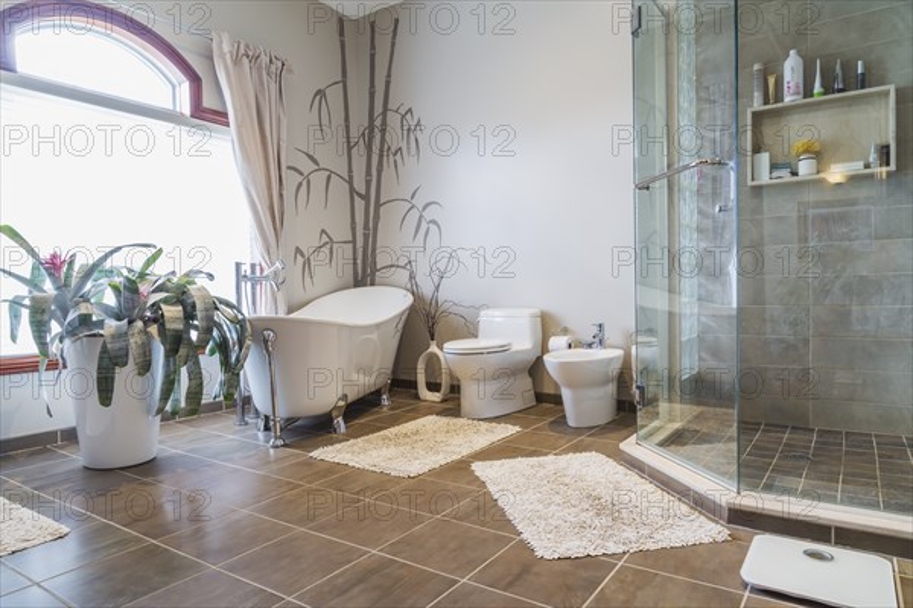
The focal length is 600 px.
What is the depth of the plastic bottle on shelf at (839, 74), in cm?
303.3
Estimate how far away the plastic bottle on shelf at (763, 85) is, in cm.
323.0
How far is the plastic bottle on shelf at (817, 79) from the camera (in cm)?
309.8
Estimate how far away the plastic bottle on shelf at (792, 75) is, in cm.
314.3
